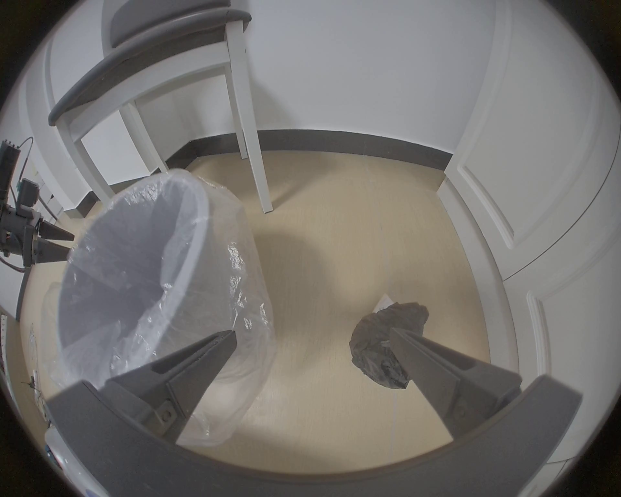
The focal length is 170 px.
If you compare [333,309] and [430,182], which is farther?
[430,182]

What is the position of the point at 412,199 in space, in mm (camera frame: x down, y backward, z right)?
(-166, -489, 336)

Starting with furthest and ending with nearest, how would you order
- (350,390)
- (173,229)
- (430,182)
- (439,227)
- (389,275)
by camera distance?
(430,182) > (439,227) > (389,275) > (350,390) > (173,229)

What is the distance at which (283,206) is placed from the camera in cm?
45.7

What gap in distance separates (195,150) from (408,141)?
0.970 meters

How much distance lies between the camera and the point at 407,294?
1.051 feet

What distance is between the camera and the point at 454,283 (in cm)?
32.9

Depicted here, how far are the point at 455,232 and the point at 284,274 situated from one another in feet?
1.693

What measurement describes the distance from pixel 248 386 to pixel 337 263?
295mm

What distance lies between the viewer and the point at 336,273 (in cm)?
34.8

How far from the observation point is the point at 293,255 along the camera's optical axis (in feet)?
1.222

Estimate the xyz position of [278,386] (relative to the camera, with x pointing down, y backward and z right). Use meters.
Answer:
(0.229, -0.231, -0.054)

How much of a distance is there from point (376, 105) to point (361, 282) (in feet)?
2.029

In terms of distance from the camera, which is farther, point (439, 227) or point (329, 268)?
point (439, 227)

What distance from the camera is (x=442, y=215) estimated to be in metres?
0.454

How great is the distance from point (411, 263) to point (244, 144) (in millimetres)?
714

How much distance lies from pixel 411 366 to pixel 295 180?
556mm

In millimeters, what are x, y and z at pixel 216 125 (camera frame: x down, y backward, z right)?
(-535, -556, -407)

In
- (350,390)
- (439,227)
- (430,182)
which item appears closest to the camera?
(350,390)

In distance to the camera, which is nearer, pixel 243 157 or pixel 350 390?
pixel 350 390

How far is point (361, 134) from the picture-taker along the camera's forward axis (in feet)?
1.869

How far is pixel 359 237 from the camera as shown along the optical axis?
1.317ft

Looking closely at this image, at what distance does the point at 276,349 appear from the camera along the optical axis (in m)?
0.265
